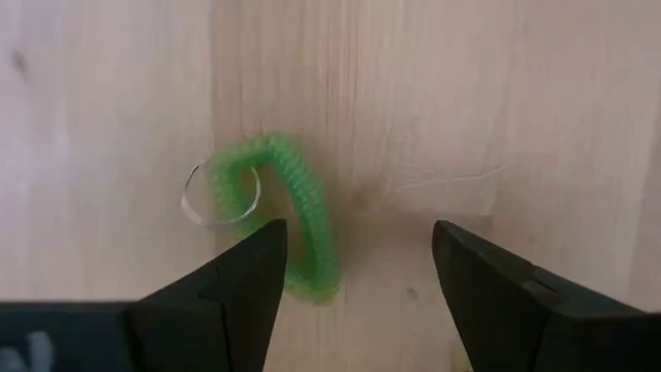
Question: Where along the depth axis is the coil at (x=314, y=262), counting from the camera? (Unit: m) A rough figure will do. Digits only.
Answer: 0.11

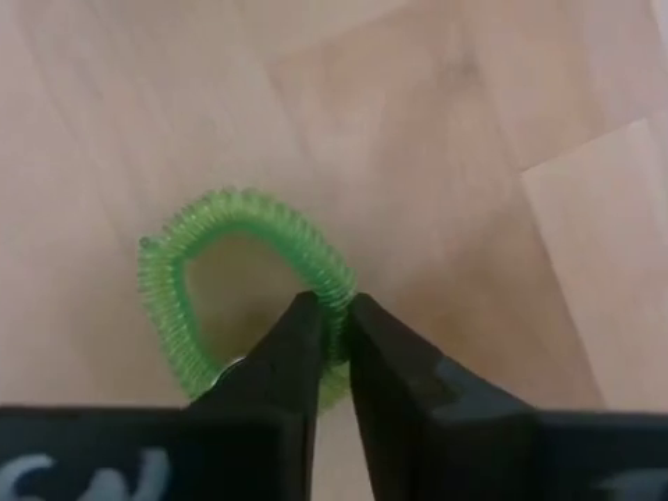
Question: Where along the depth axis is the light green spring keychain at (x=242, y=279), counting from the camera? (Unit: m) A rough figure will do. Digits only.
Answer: 0.10

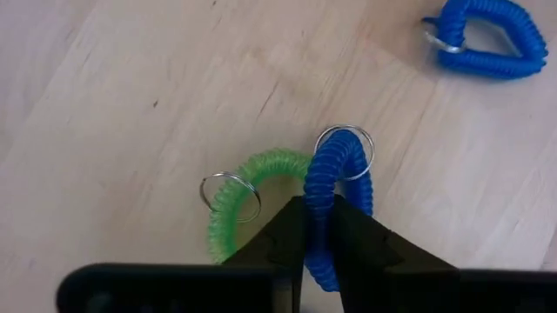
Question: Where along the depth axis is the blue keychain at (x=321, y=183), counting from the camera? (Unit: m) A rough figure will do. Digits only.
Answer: 0.09

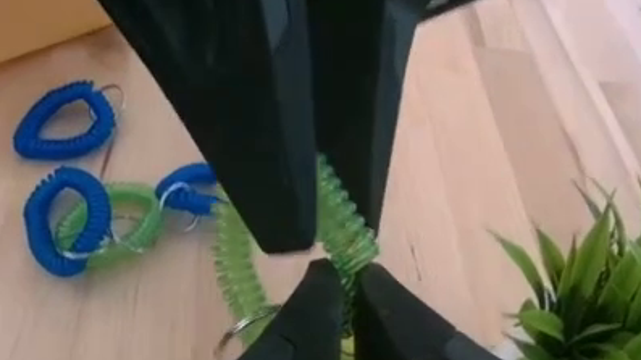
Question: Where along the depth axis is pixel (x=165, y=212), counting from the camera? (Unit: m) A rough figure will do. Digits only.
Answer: 0.26

